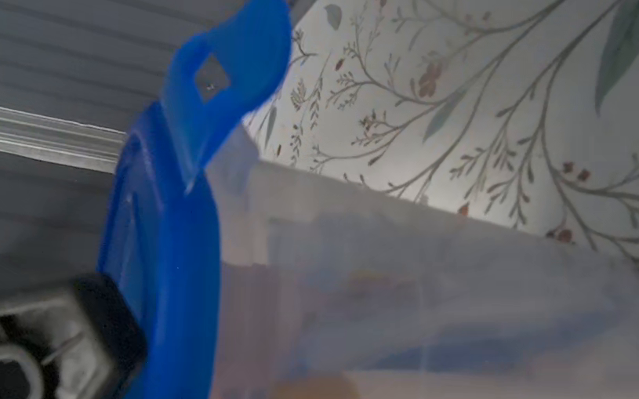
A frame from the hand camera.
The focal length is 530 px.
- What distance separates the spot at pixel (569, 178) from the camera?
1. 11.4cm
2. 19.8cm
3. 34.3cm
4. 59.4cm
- 2
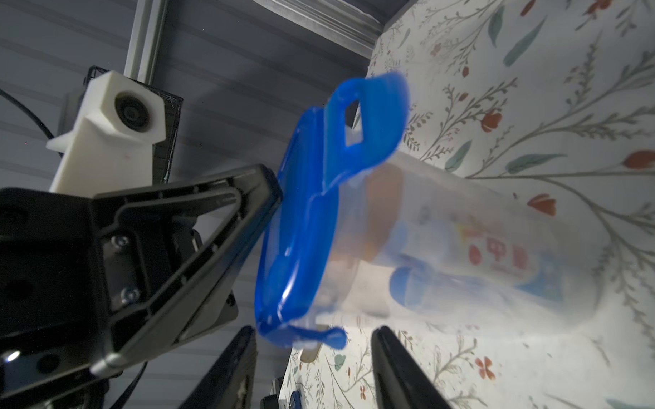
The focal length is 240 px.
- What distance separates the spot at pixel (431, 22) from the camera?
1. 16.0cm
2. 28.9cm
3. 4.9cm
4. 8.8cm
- 2
